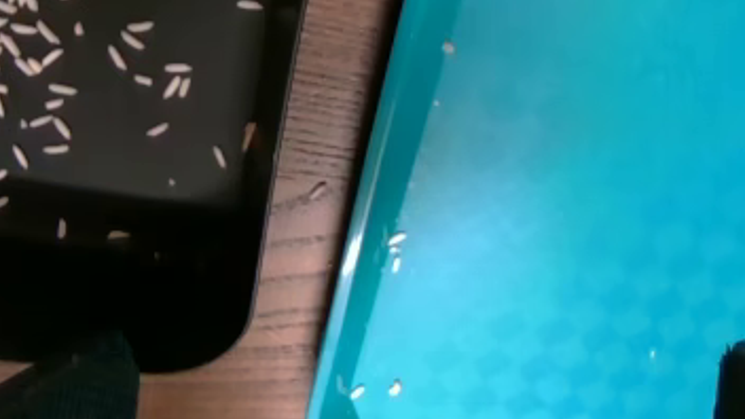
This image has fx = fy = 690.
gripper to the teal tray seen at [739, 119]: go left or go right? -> right
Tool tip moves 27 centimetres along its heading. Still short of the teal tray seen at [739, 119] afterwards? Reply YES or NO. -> NO
